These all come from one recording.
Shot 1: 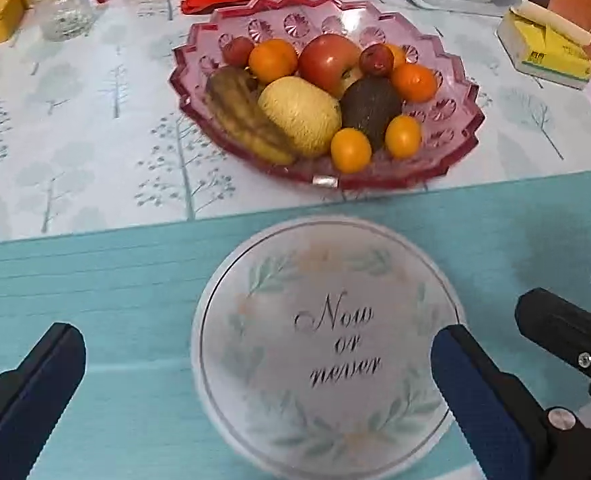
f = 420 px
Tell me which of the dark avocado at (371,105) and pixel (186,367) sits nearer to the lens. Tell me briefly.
It looks like pixel (186,367) is nearer.
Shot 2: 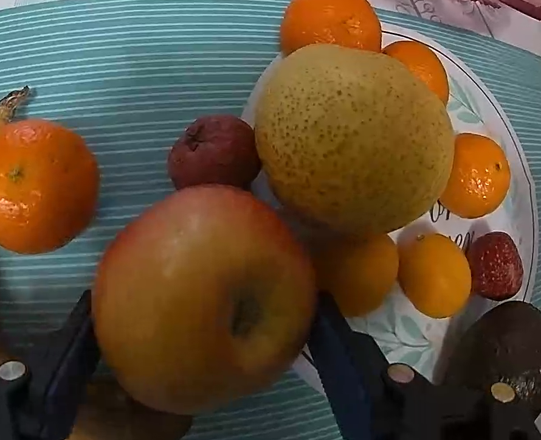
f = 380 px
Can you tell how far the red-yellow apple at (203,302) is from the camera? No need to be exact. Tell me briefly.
Around 3 in.
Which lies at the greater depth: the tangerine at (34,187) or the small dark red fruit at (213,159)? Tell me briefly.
The small dark red fruit is deeper.
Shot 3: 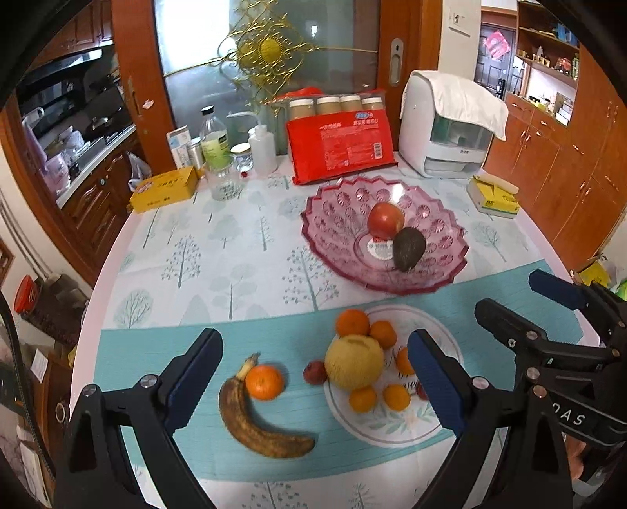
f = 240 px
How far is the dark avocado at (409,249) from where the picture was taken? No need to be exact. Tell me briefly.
Depth: 14 in.
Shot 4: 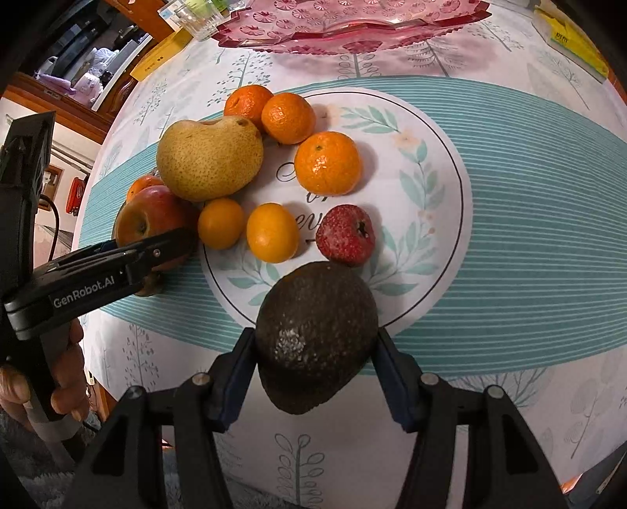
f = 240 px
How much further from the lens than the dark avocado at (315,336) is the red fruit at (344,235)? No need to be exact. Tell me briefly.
Roughly 1 in.
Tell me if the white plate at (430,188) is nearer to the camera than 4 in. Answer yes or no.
No
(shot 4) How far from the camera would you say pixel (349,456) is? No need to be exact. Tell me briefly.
I'd estimate 5 in.
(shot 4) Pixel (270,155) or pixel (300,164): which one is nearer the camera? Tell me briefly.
Pixel (300,164) is closest.
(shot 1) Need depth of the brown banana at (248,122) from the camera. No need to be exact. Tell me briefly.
I'd estimate 11 in.
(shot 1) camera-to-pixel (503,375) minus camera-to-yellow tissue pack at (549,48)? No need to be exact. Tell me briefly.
Something like -14 in.
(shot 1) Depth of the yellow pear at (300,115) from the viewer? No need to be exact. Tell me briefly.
The depth is 12 in.
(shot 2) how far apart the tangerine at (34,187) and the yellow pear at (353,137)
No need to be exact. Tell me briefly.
Roughly 3 in in a straight line.
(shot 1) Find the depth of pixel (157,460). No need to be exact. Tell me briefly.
9 in, roughly.
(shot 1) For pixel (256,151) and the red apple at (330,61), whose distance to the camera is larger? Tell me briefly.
I think the red apple at (330,61).
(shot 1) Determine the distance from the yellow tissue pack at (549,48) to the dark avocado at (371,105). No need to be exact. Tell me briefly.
approx 14 in
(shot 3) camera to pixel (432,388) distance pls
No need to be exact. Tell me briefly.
Maybe 3 in.
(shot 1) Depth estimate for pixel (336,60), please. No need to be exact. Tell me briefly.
That's 14 in.
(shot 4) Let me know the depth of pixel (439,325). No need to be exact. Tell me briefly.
It's roughly 5 in from the lens.
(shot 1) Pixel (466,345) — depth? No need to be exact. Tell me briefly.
It's roughly 4 in from the lens.
